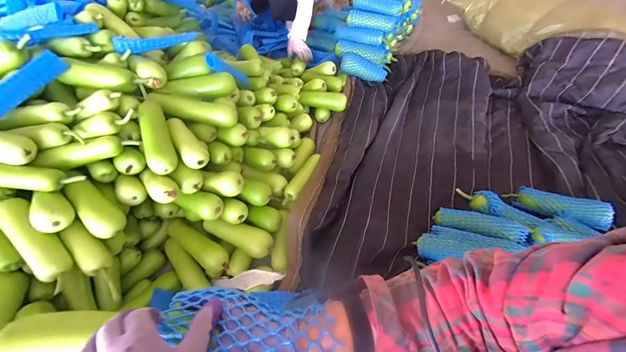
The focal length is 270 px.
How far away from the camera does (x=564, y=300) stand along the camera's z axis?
181mm

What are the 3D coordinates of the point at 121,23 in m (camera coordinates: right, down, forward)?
(-0.599, -0.477, 0.834)

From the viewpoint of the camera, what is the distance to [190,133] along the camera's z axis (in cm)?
74.0

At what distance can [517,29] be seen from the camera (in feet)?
3.710

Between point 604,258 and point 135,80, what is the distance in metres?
0.948

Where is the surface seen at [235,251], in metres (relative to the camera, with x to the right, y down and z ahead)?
(-0.226, 0.219, 0.774)

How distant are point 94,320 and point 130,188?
0.440 metres

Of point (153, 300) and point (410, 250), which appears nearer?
point (153, 300)

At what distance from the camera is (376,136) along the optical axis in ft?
3.350

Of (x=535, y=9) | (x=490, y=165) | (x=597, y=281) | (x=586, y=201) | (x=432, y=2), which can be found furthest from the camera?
(x=432, y=2)

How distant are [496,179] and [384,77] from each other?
634 millimetres

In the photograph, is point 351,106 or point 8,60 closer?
point 8,60

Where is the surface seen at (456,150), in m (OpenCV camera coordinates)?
(0.513, -0.091, 0.952)

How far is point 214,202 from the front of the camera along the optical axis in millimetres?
729

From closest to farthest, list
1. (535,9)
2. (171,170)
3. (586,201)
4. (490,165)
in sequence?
(171,170) < (586,201) < (490,165) < (535,9)

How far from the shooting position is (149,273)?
798mm

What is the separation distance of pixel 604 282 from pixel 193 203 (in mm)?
745

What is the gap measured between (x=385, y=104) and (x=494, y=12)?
696 mm

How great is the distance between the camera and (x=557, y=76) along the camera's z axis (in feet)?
3.269

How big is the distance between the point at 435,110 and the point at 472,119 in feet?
0.461

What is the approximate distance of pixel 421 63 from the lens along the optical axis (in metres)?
1.248

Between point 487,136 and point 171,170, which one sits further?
point 487,136

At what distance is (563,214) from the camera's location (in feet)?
2.509
